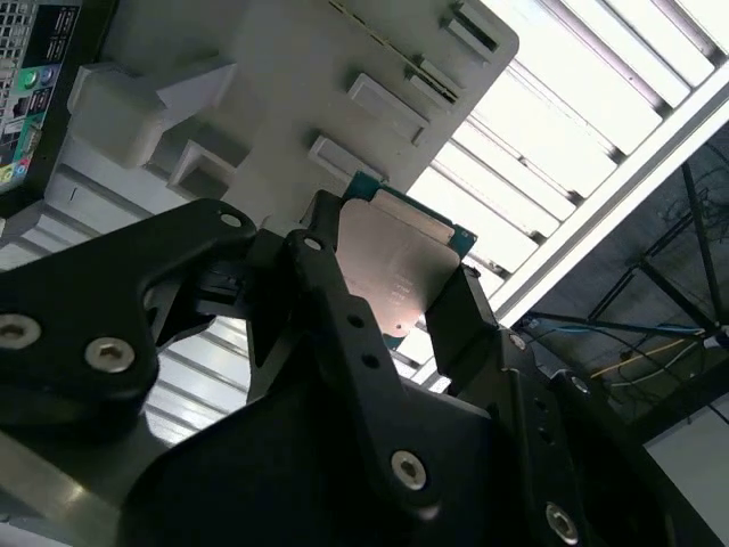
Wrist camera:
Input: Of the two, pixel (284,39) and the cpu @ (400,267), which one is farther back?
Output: pixel (284,39)
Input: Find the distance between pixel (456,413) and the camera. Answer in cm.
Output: around 8.6 cm
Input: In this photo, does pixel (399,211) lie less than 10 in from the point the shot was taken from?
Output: yes
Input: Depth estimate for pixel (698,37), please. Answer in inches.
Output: around 11.2 in
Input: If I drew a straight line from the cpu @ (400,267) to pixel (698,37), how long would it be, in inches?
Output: around 11.2 in
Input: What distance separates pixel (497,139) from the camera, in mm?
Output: around 316 mm
